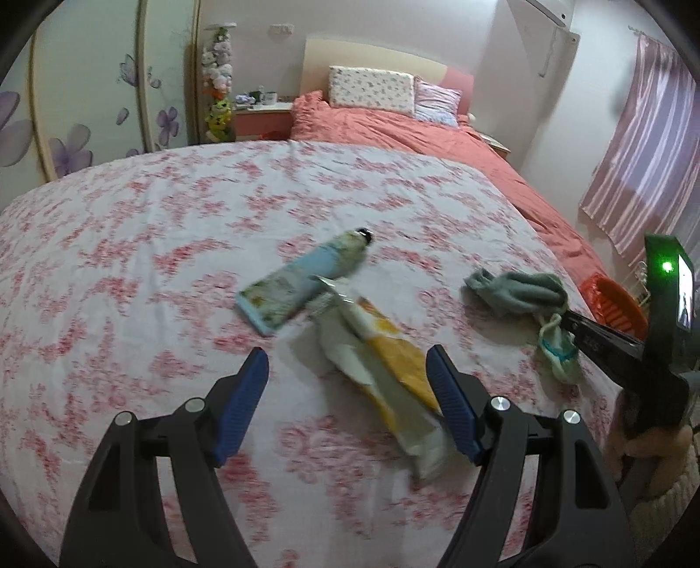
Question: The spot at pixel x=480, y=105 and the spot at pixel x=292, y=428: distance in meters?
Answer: About 2.86 m.

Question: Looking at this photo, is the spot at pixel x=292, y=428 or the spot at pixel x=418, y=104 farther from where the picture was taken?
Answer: The spot at pixel x=418, y=104.

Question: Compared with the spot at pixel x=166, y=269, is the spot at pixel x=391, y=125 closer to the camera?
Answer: No.

